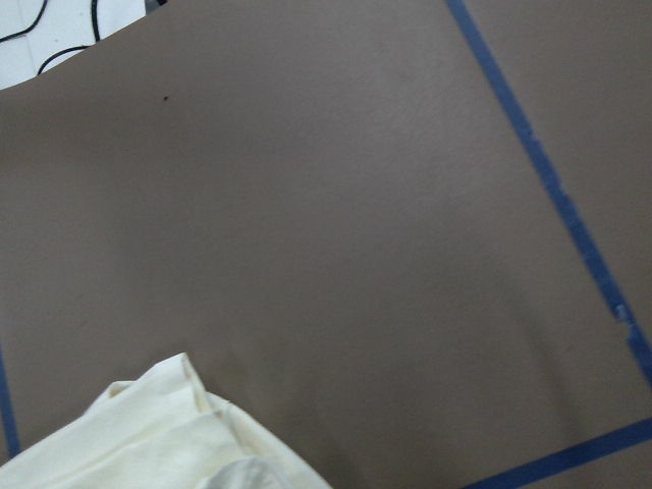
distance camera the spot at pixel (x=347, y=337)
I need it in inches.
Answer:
Around 11.6 in.
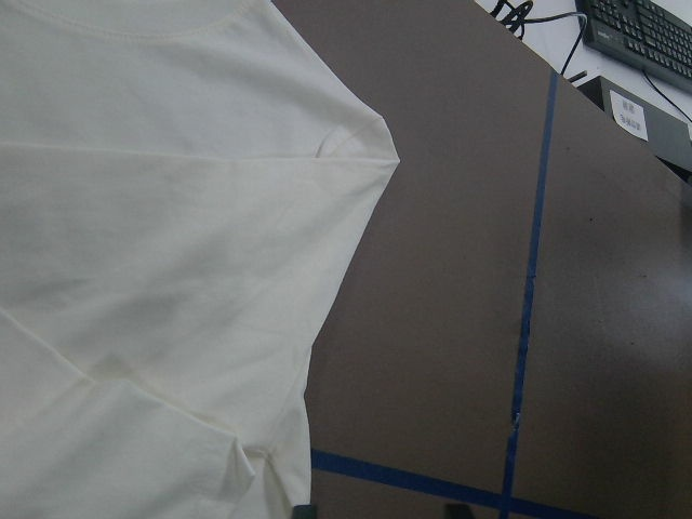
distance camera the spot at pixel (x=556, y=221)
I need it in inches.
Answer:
Around 18.0 in.
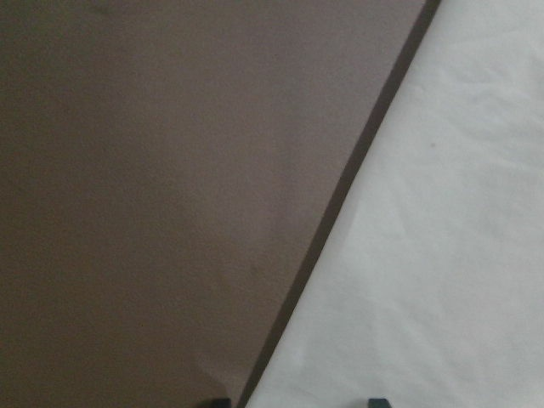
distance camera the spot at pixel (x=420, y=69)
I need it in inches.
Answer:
Around 7.0 in.
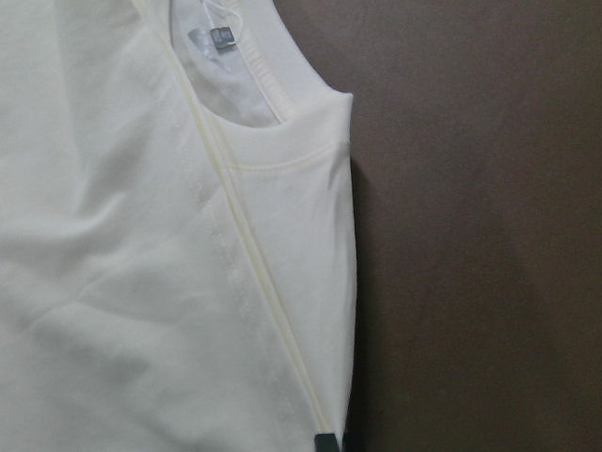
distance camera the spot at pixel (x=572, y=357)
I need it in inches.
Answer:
Around 7.5 in.
